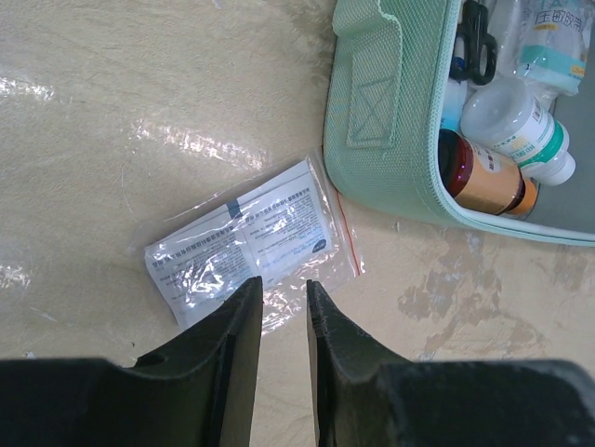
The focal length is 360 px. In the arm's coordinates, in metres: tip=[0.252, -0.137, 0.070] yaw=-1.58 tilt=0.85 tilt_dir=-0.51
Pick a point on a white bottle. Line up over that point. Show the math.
White bottle: at (503, 118)
Spot straight below the gripper: (243, 263)
Offset right in the picture ≈ 0.161 m
Offset up in the picture ≈ 0.083 m
Picture right, in the arm's axes = (cos(yaw), sin(yaw)) = (cos(-1.58), sin(-1.58)) = (-0.009, -1.000)
Picture up, in the arm's axes = (-sin(yaw), cos(yaw)) = (1.000, -0.009)
Move = offset right × picture right + offset up × picture up = 0.161 × (-0.009, -1.000) + 0.083 × (1.000, -0.009) = (0.082, -0.162) m
New position = tip + move = (0.252, -0.137) + (0.082, -0.162) = (0.334, -0.299) m
Distance to move = √(0.082² + (-0.162)²) = 0.182 m
Lined up already (within 0.02 m)? 0.182 ≥ 0.02, so no
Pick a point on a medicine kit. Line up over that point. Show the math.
Medicine kit: at (507, 60)
Spot straight below the gripper: (243, 263)
Offset right in the picture ≈ 0.186 m
Offset up in the picture ≈ 0.128 m
Picture right, in the arm's axes = (cos(yaw), sin(yaw)) = (cos(-1.58), sin(-1.58)) = (-0.009, -1.000)
Picture up, in the arm's axes = (-sin(yaw), cos(yaw)) = (1.000, -0.009)
Move = offset right × picture right + offset up × picture up = 0.186 × (-0.009, -1.000) + 0.128 × (1.000, -0.009) = (0.126, -0.187) m
New position = tip + move = (0.252, -0.137) + (0.126, -0.187) = (0.378, -0.324) m
Distance to move = √(0.126² + (-0.187)²) = 0.225 m
Lined up already (within 0.02 m)? 0.225 ≥ 0.02, so no
